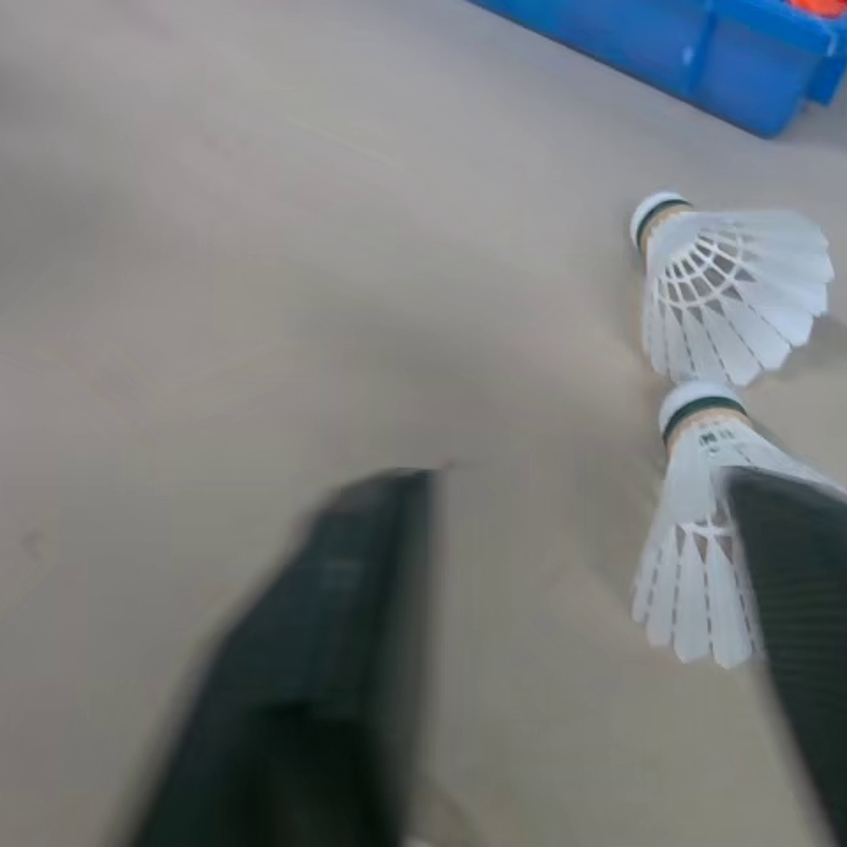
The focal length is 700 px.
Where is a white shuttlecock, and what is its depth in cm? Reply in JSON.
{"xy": [734, 292], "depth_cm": 23.8}
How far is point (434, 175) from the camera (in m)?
0.289
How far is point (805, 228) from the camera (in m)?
0.233
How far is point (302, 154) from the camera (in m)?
0.287
